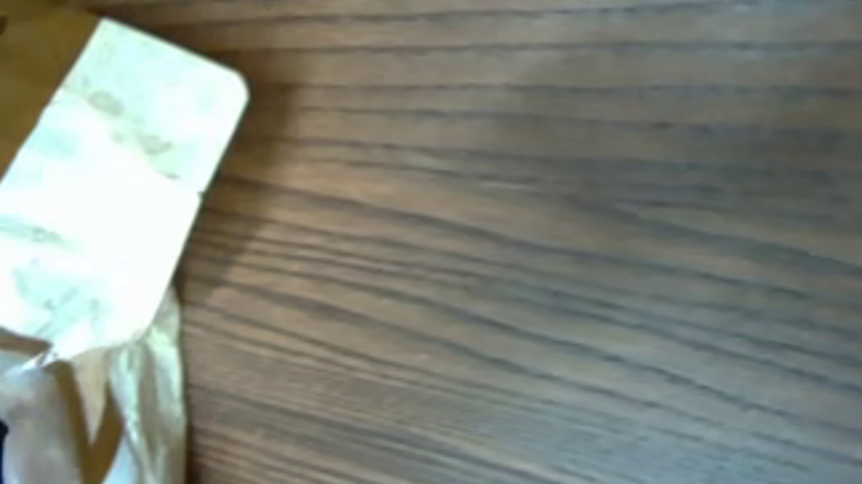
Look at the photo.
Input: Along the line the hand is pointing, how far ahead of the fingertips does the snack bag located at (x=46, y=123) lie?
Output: 10.9 cm
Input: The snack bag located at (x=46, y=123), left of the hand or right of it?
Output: left
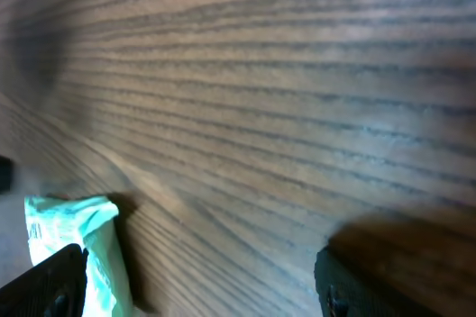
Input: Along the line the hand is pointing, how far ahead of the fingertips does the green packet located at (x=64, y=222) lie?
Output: 5.0 cm
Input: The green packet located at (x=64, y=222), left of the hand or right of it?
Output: left
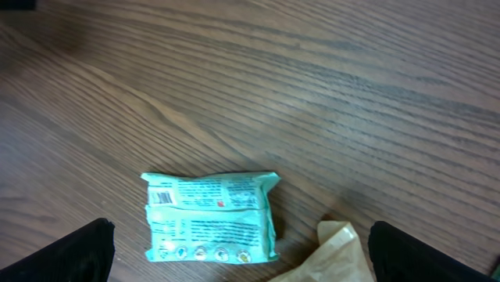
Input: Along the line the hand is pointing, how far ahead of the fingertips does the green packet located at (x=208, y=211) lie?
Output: 9.6 cm
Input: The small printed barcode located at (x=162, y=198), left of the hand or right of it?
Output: left
